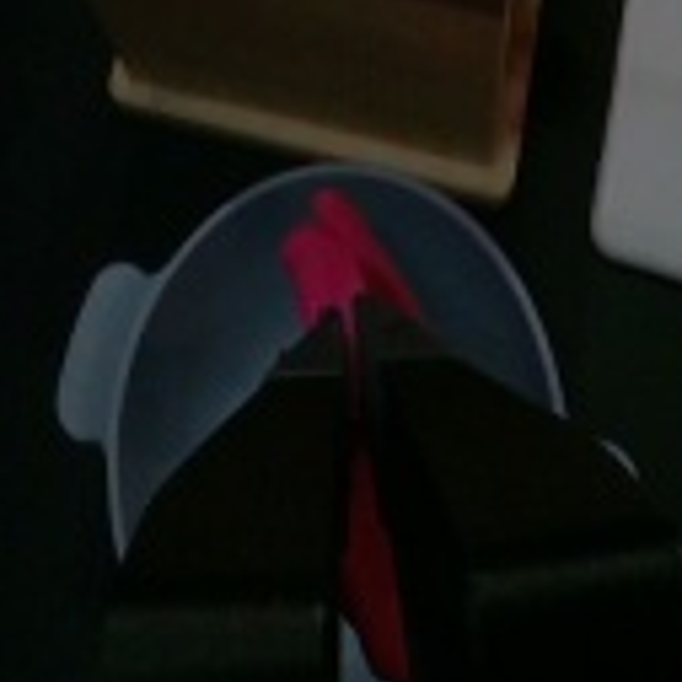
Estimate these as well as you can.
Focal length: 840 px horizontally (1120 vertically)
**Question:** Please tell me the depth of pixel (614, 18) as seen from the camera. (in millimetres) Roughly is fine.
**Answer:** 289 millimetres

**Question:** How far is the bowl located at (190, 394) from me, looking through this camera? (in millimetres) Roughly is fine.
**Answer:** 251 millimetres

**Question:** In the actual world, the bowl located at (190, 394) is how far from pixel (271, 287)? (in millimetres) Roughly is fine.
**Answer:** 34 millimetres

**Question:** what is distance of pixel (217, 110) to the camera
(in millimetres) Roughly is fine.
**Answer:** 289 millimetres

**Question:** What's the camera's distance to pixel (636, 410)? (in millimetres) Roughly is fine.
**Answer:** 260 millimetres

